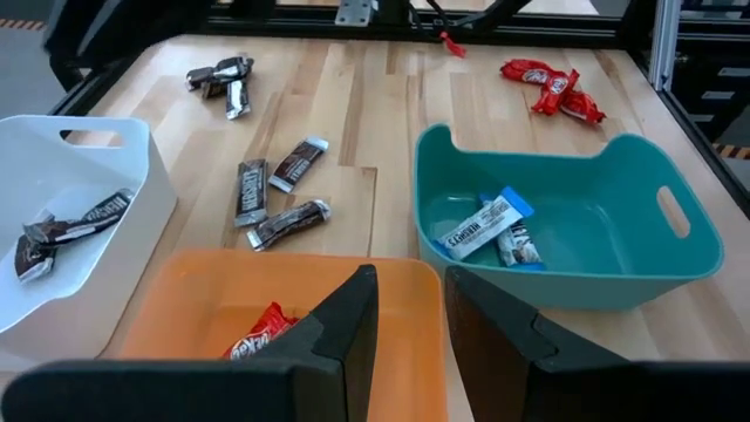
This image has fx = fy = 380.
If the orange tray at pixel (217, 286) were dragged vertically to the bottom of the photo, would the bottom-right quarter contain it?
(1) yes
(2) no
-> (2) no
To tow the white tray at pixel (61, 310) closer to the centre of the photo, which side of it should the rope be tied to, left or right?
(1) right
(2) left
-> (1) right
